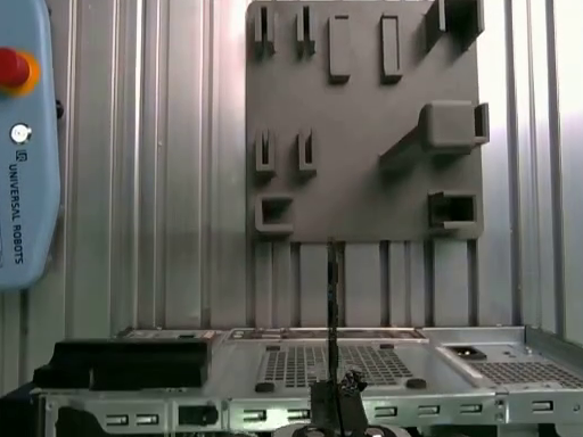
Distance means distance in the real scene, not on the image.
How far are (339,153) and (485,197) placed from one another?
0.453ft

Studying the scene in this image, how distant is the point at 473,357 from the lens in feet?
1.12

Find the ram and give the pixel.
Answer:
[333, 301]

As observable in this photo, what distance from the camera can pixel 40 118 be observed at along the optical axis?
36.3 centimetres

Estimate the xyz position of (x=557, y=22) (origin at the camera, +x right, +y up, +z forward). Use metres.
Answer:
(0.248, 0.184, 0.408)

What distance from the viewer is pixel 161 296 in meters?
0.40

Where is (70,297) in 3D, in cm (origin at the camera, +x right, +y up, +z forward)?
(-19.5, -7.0, 40.1)

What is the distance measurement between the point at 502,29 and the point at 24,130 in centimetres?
42.5

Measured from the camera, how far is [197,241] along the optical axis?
1.317 ft

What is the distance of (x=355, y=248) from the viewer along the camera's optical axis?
1.315 feet

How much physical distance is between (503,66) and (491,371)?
271 millimetres

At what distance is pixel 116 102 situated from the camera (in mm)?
406

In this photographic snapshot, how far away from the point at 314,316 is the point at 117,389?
0.19 meters

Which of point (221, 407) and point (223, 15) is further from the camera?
point (223, 15)

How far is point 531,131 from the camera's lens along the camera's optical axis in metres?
0.40

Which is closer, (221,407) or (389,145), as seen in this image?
(221,407)

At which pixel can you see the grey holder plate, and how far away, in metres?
(364, 107), 0.398 metres

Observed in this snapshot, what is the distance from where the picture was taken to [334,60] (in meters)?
0.39
